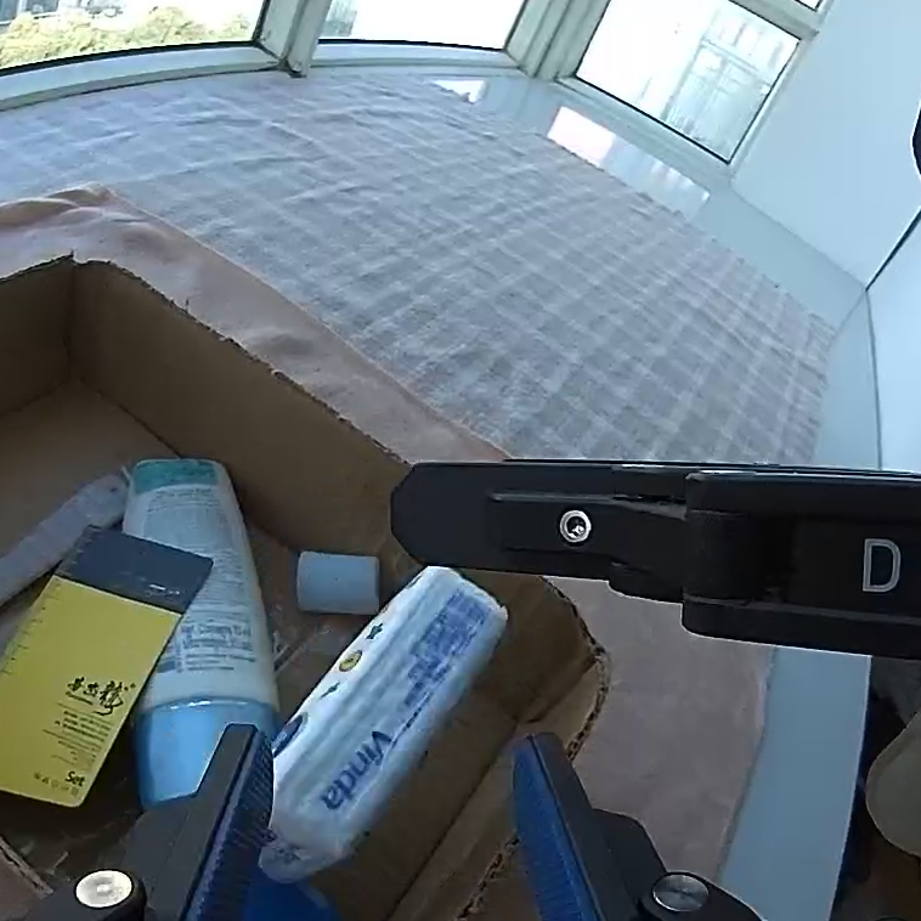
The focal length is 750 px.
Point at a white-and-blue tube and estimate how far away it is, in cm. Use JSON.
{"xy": [202, 621], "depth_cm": 22.0}
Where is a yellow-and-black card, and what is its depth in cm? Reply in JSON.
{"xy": [80, 682], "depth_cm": 20.1}
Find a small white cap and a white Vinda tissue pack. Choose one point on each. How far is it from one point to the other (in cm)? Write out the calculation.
Small white cap: at (338, 582), depth ≈ 26.5 cm
White Vinda tissue pack: at (390, 706), depth ≈ 14.7 cm
Gap in the image plane ≈ 2.7 cm
Depth gap = 26.5 - 14.7 = 11.8 cm
Distance = √(gap in the image plane² + depth gap²) = √(2.7² + 11.8²) = 12.1 cm
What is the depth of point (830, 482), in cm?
6.8
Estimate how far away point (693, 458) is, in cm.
45.6
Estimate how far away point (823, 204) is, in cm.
110.0
